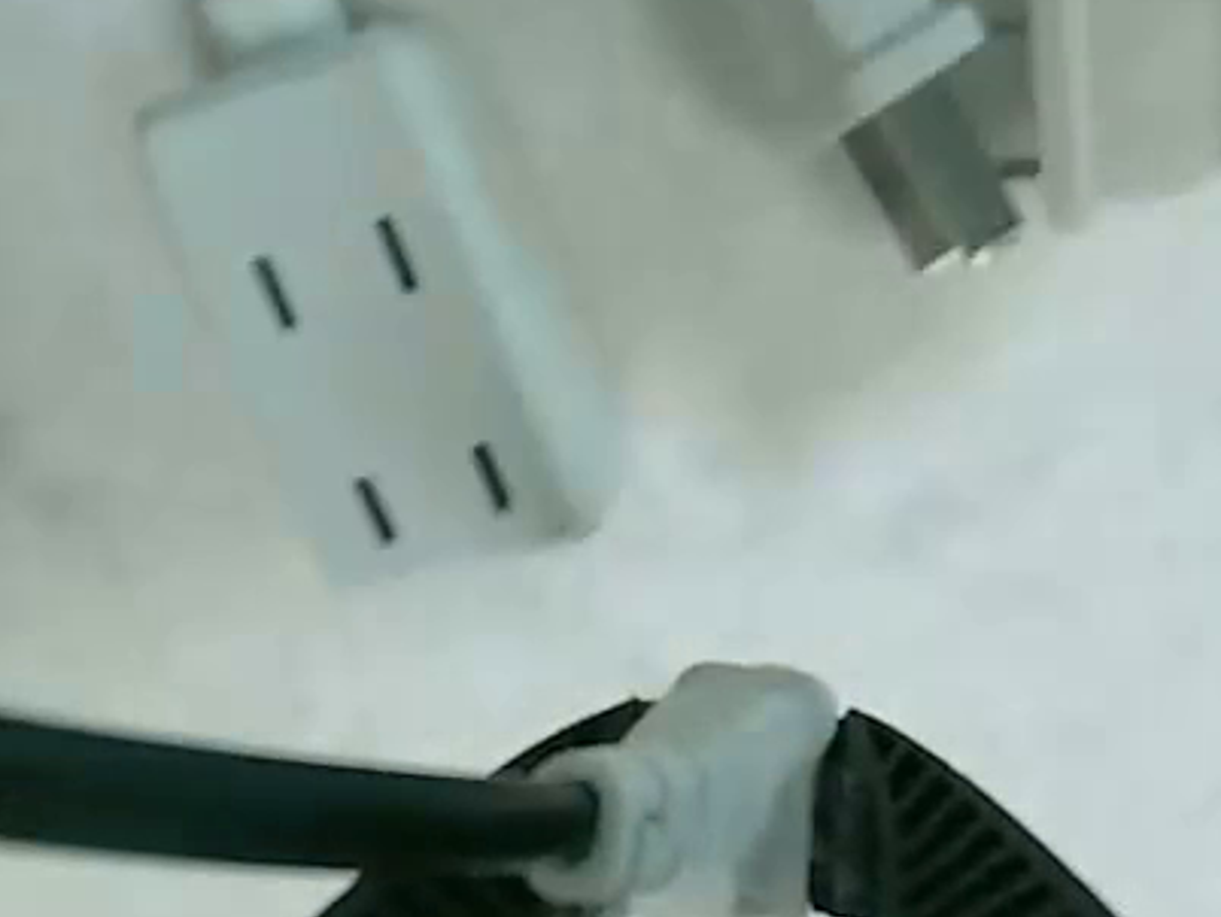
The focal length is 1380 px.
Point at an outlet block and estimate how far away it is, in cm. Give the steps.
Location: (387, 347)
Opposite edges: (220, 351), (499, 210)
Size in the image = sqrt((499 - 220)^2 + (351 - 210)^2) = 313 px
Real size: about 2.7 cm
Distance from the camera = focal length * real size / size in the image = 1380 * 2.7 / 313 = 11.9 cm
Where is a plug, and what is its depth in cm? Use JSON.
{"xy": [721, 806], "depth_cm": 11.9}
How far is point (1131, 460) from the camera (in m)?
0.153
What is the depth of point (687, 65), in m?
0.134
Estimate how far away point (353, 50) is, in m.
0.114
